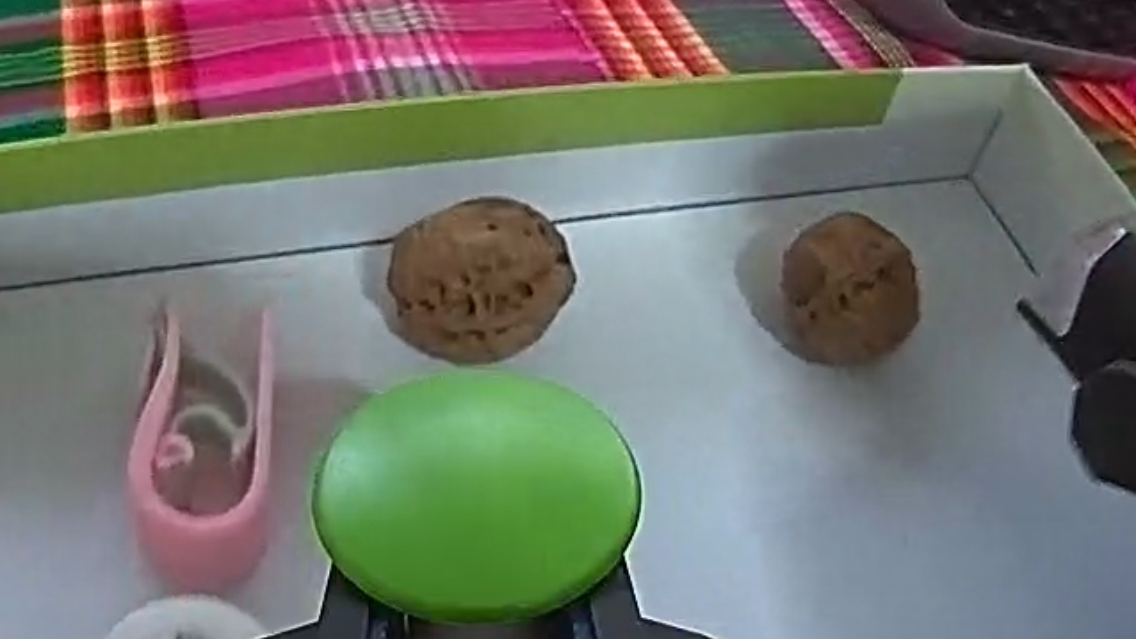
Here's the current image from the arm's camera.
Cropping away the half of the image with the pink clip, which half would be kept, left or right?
right
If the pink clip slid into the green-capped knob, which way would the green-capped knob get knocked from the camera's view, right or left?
right
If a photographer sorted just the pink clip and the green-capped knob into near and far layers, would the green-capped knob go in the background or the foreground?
the foreground
